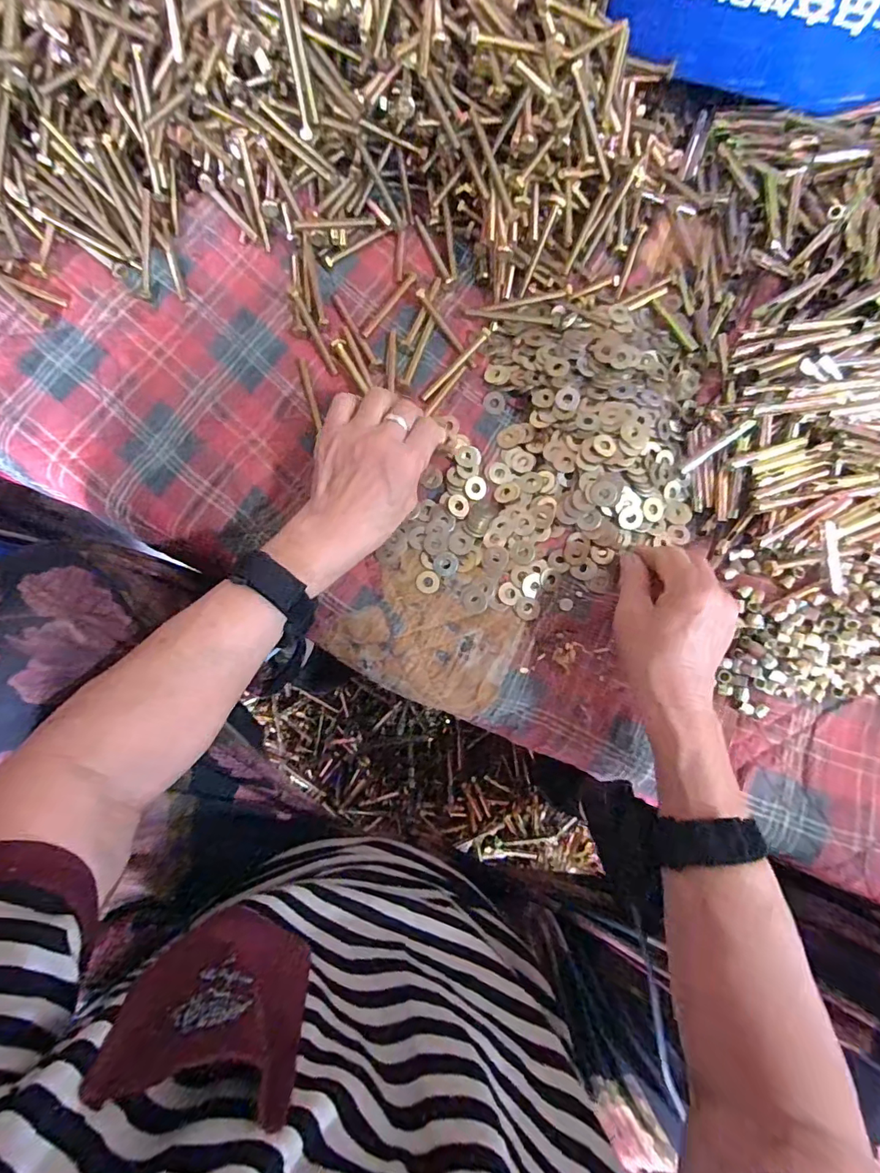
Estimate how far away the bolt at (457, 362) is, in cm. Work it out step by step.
Edge pixels: (489, 330), (422, 402)
True size ≈ 8.7 cm
Size in the image = √((489 − 422)² + (402 − 330)²) = 98 px
Focal length ≈ 490 px
Distance from the camera = focal length × true size / size in the image = 490 × 8.7 / 98 = 43.5 cm
